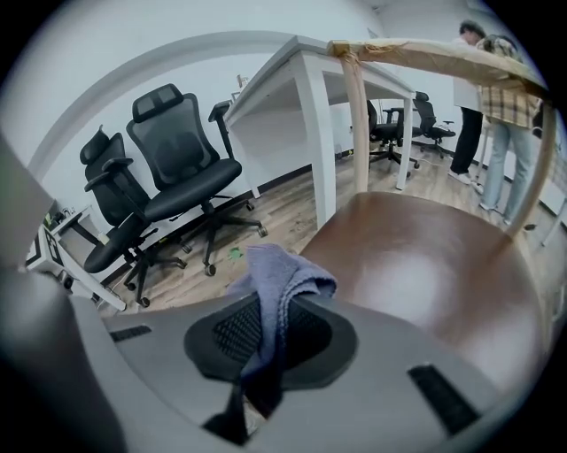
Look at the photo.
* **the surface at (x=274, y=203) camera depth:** 112 cm.
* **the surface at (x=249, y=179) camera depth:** 120 cm.
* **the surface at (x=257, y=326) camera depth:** 8 cm.
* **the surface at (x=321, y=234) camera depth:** 18 cm.
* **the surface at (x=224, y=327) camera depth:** 5 cm.
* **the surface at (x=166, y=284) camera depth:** 71 cm.
